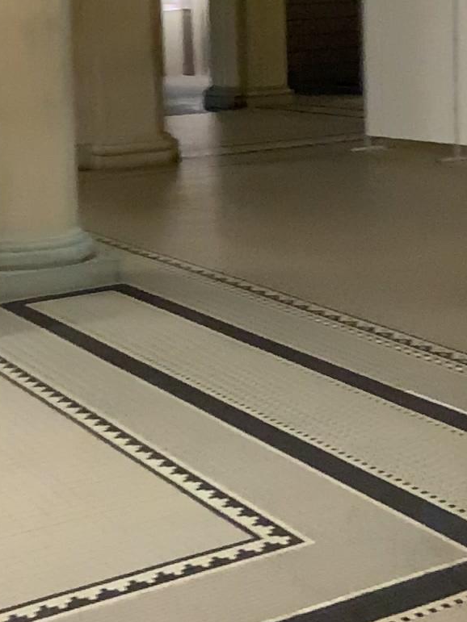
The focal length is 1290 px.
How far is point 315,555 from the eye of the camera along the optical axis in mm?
3429

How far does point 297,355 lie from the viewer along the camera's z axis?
5065mm

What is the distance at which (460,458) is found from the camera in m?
4.04

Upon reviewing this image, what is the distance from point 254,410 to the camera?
4.55 metres

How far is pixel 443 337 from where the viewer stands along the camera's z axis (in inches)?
198

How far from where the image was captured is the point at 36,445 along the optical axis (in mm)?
4295
